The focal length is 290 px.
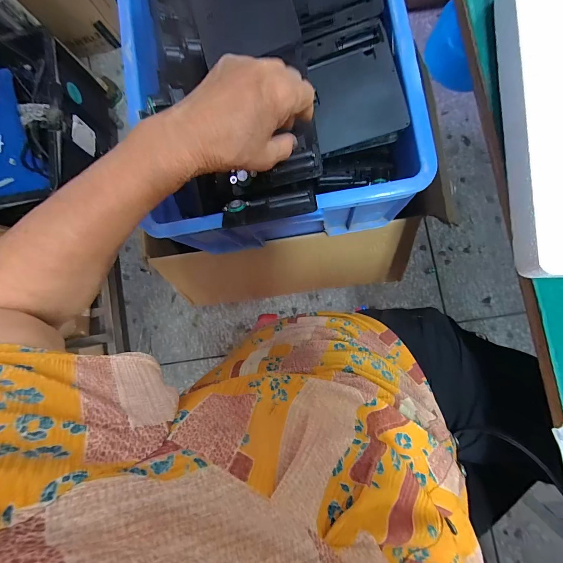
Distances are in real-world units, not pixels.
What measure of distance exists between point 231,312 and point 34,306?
807mm

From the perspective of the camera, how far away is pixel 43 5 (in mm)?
939

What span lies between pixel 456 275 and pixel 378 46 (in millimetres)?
811

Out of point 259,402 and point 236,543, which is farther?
point 259,402

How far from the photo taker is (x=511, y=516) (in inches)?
35.67

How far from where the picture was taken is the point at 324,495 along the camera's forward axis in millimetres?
172

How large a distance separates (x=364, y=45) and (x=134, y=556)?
18.30 inches

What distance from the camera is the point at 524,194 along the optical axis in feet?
0.802

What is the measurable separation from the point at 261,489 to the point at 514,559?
1.320 meters

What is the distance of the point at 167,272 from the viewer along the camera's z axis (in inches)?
25.25

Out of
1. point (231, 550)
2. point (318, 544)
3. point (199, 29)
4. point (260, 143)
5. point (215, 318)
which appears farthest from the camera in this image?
point (215, 318)

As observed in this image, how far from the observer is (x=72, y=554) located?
9.1cm

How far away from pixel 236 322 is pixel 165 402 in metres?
0.869

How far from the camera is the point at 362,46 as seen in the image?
0.343 meters

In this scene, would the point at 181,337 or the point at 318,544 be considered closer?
the point at 318,544

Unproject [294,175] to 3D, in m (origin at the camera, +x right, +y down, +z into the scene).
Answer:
(0.015, -0.120, 0.334)

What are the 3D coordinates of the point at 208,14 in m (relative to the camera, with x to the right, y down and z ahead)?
(-0.085, -0.311, 0.341)

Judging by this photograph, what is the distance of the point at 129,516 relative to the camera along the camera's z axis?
0.113m

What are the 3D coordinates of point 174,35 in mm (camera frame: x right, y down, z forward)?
(-130, -300, 357)

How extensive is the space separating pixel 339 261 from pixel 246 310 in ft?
1.639

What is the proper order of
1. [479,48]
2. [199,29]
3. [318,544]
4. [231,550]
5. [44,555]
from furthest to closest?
[199,29], [479,48], [318,544], [231,550], [44,555]

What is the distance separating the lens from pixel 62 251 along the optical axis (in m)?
0.225

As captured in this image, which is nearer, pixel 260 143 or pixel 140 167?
pixel 140 167
